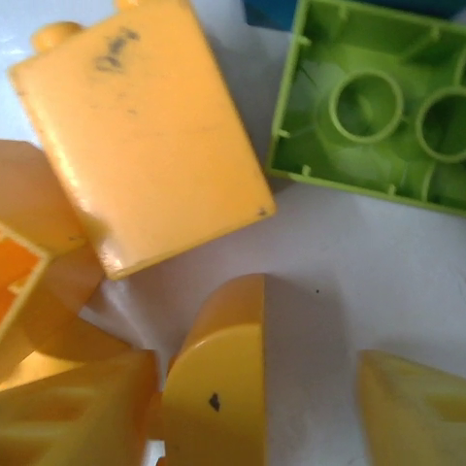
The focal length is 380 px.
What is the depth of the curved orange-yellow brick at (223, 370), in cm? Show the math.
Real size ≈ 1.7 cm
Edge pixels: (169, 370), (264, 370)
Size in the image = 264 − 169 = 95 px
Distance from the camera = focal length × real size / size in the image = 380 × 1.7 / 95 = 6.8 cm
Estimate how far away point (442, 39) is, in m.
0.068
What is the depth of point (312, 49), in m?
0.085
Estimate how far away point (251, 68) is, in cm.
8.8
